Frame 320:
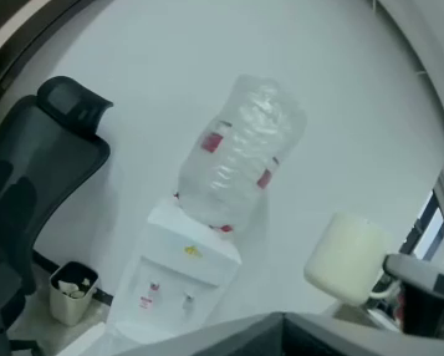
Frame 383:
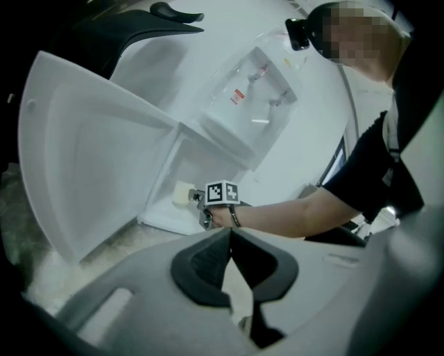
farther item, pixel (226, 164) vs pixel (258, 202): pixel (258, 202)
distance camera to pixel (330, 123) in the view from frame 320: 96.9 cm
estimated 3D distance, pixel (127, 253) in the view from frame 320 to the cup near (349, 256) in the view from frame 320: 102.2 cm
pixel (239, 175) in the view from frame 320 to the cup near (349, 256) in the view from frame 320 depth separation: 38.8 cm
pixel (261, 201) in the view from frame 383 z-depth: 108.0 cm
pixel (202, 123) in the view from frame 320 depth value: 90.6 cm
